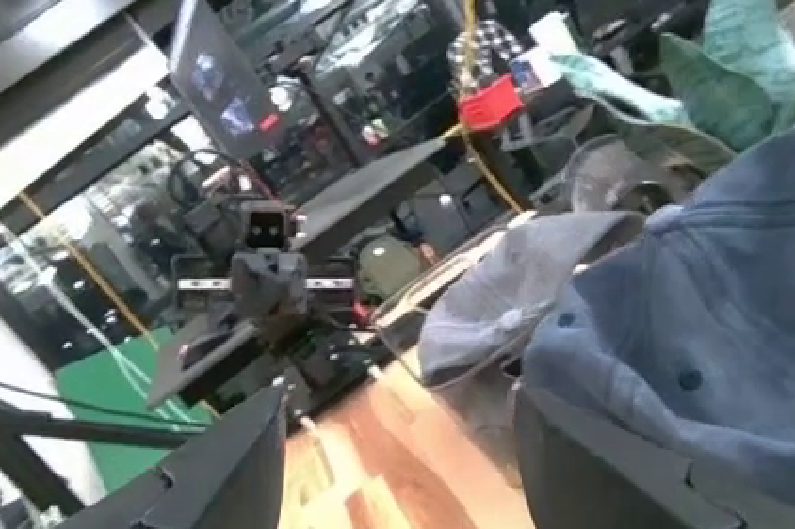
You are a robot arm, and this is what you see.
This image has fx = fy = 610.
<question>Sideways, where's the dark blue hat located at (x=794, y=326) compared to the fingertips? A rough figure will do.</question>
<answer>16 centimeters right</answer>
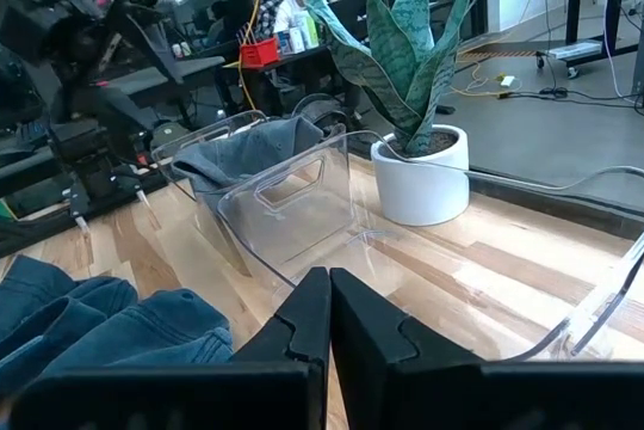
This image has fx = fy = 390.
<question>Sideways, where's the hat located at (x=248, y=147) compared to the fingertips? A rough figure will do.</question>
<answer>7 centimeters left</answer>
